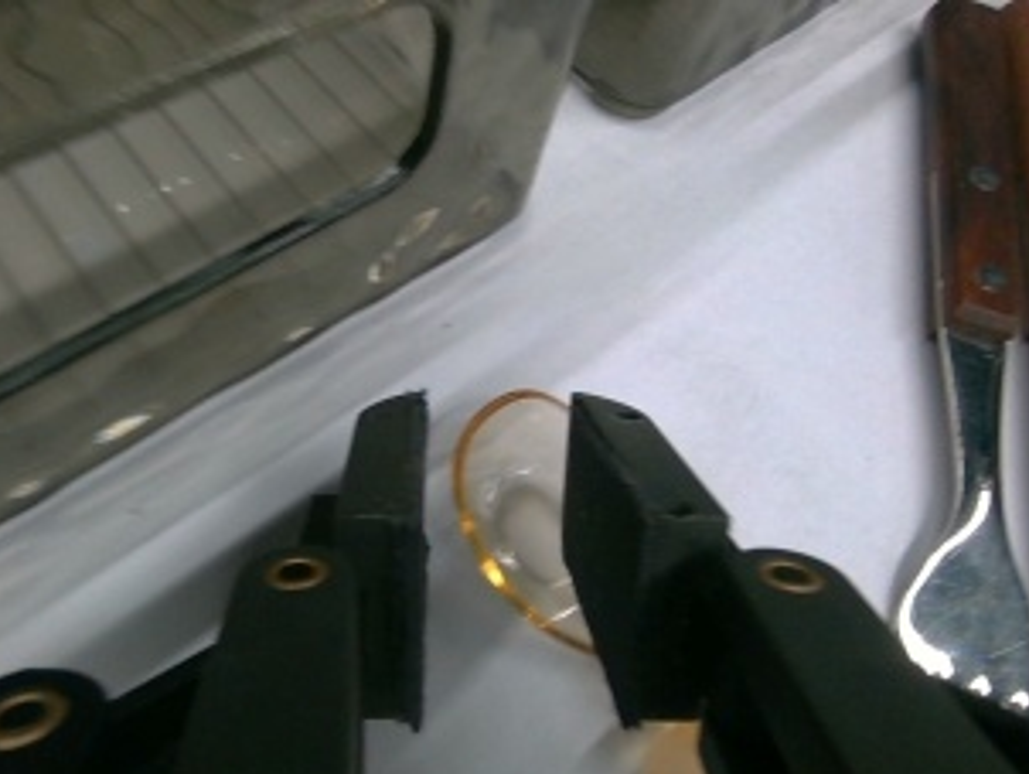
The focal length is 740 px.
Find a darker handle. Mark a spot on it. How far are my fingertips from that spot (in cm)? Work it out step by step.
Where the fingertips would meet: pixel (495, 457), depth ≈ 11.4 cm
Darker handle: pixel (965, 83), depth ≈ 16.4 cm
Ahead = object depth - fingertip depth = 16.4 - 11.4 = 5.0 cm
Right of the fingertips ≈ 11.0 cm
Down from the fingertips ≈ -8.0 cm
Straight-line distance = √(ahead² + right² + down²) = √(5.0² + 11.0² + (-8.0)²) = 14.5 cm
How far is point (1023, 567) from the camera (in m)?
0.126
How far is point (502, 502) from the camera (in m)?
0.122
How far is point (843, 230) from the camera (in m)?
0.156
